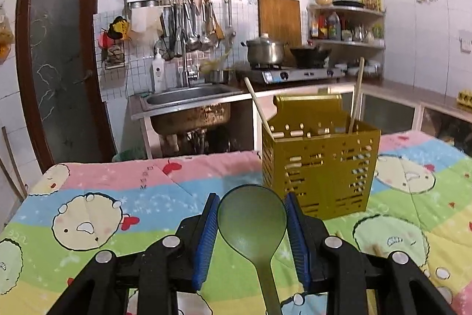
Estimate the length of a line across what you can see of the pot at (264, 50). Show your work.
True size ≈ 23.1 cm
Opposite edges: (247, 50), (284, 48)
Apparent size = √((284 − 247)² + (50 − 48)²) = 37 px
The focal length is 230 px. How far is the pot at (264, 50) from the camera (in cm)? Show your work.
Distance = focal length × true size / apparent size = 230 × 23.1 / 37 = 143.6 cm
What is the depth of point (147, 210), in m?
0.321
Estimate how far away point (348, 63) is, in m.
2.043
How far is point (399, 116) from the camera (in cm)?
131.8
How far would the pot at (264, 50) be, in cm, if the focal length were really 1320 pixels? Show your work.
Distance = focal length × true size / apparent size = 1320 × 23.1 / 37 = 824.1 cm
